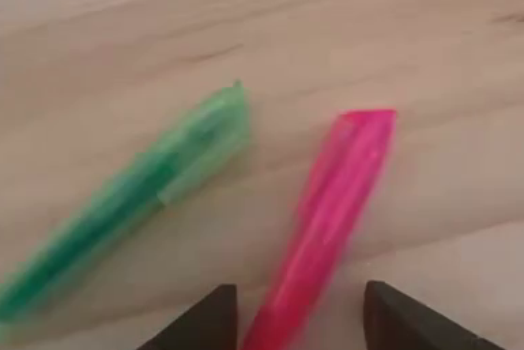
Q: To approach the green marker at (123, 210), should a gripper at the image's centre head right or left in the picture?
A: left
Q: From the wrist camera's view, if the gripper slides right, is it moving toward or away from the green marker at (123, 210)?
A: away from
